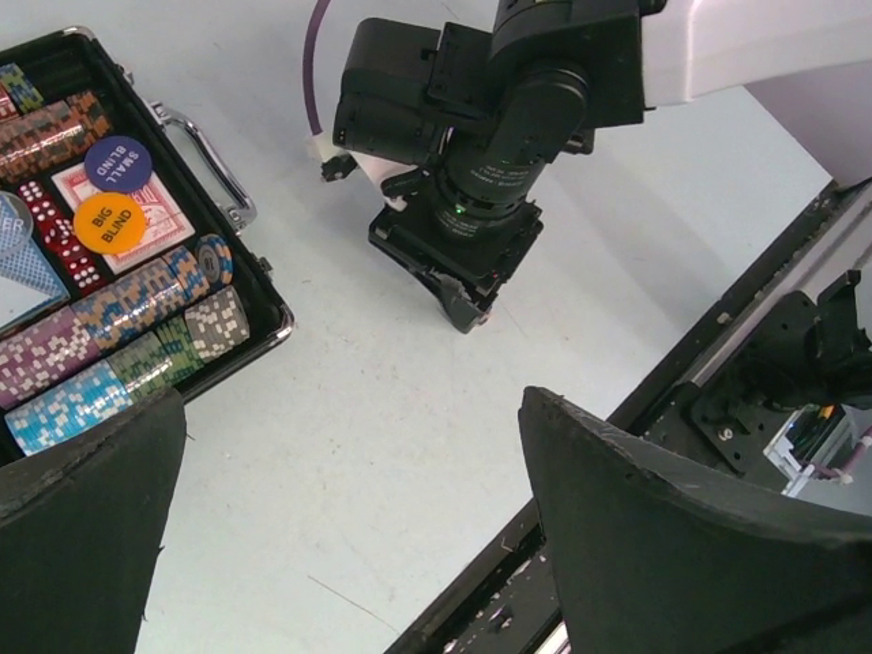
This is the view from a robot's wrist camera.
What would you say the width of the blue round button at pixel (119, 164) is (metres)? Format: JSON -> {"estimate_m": 0.047}
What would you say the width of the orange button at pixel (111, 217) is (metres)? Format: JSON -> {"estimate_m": 0.049}
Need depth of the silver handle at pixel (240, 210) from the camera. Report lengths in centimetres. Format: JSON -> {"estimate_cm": 46.1}
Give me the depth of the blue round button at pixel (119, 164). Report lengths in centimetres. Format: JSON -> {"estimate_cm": 43.3}
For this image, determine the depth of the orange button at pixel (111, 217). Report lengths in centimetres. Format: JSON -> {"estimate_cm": 41.9}
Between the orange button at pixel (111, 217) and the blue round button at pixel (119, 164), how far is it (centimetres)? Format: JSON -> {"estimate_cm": 4.4}
